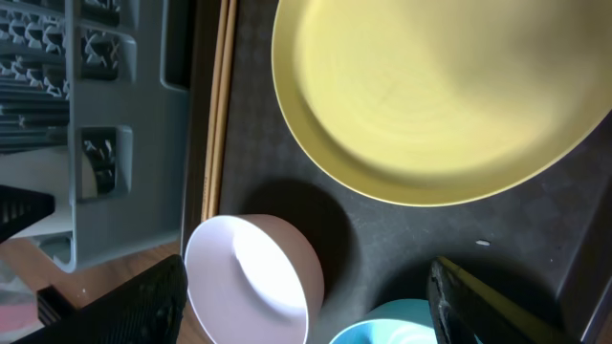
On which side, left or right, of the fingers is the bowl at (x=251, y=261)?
left
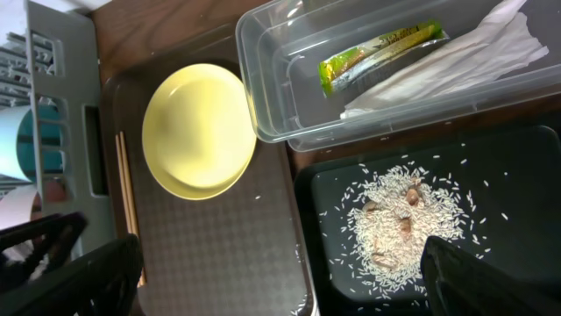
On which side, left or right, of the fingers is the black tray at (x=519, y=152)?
right
